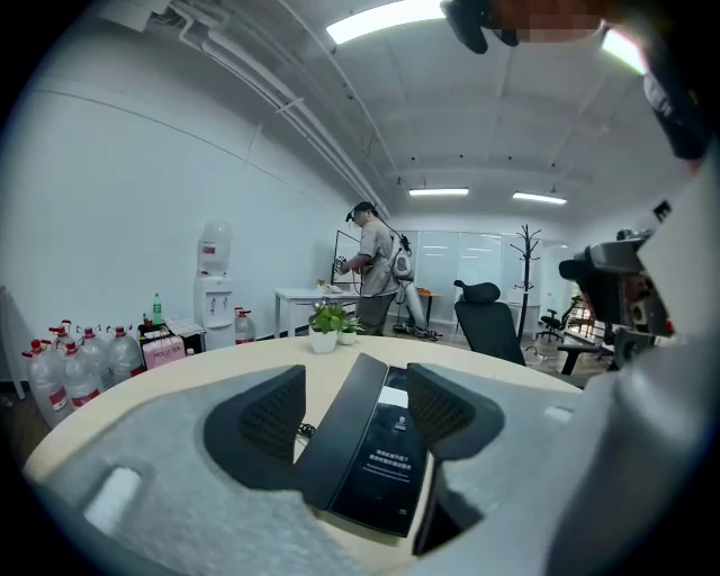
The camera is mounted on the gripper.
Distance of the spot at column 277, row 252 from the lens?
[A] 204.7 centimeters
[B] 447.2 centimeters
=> [A]
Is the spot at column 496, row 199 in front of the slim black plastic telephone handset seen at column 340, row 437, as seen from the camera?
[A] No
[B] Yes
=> [A]
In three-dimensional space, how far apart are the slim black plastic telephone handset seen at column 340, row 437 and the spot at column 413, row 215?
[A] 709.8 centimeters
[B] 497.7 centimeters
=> [B]
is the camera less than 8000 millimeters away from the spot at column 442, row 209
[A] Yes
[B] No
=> [A]
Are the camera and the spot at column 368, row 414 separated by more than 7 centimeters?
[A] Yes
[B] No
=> [A]
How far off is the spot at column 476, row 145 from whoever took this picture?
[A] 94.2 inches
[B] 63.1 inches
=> [A]
